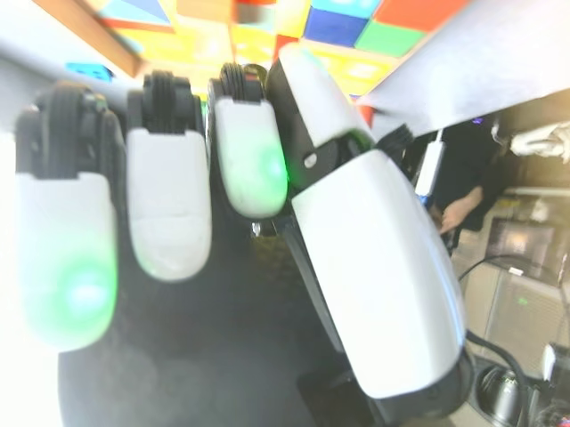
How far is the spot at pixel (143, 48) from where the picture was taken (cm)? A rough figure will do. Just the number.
26
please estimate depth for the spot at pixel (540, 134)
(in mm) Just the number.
774
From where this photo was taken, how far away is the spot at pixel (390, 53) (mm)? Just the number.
168
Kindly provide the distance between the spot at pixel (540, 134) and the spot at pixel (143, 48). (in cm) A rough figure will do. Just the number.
102
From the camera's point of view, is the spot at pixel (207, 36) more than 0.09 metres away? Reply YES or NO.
YES
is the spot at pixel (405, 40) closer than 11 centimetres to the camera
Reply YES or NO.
NO
